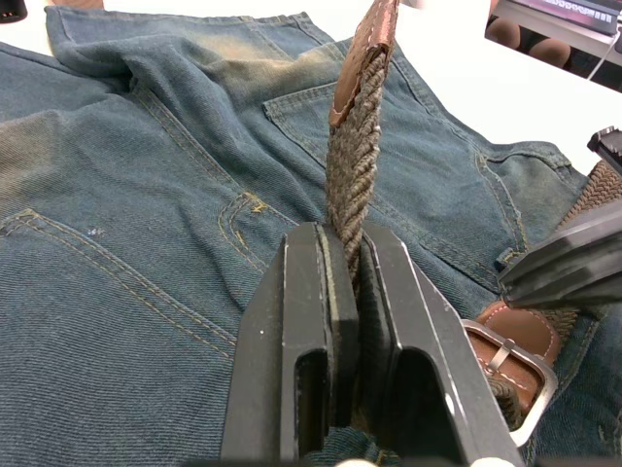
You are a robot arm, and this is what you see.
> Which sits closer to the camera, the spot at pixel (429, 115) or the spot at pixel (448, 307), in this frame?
The spot at pixel (448, 307)
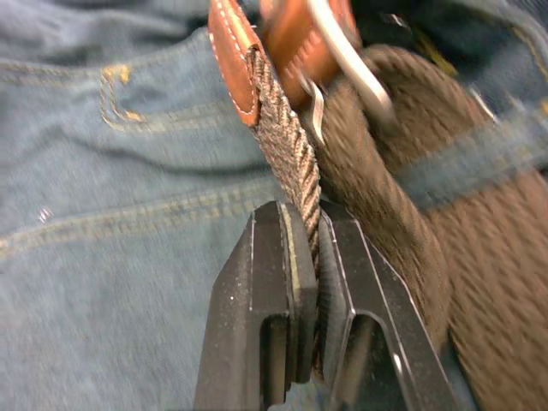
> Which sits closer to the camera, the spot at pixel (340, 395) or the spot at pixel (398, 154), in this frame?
The spot at pixel (340, 395)
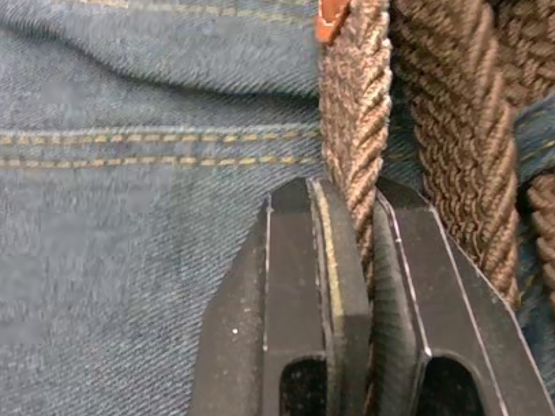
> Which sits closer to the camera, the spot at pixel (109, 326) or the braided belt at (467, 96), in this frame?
The braided belt at (467, 96)
